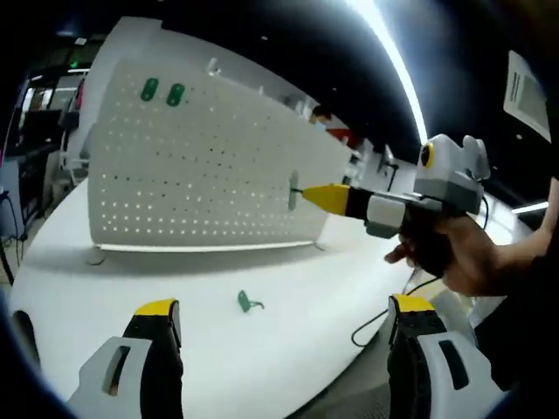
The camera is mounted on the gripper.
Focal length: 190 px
What's the range from the camera to the spot at (362, 78)? No need to be exact. 2.3 m
Find the distance between the spot at (394, 120) and the camera. No need to be exact. 3.2 m
Between the spot at (399, 92) and the spot at (248, 76), what's the distance? No need to be exact. 2.6 m
Say the depth of the spot at (309, 138). No need to be exact. 0.5 m
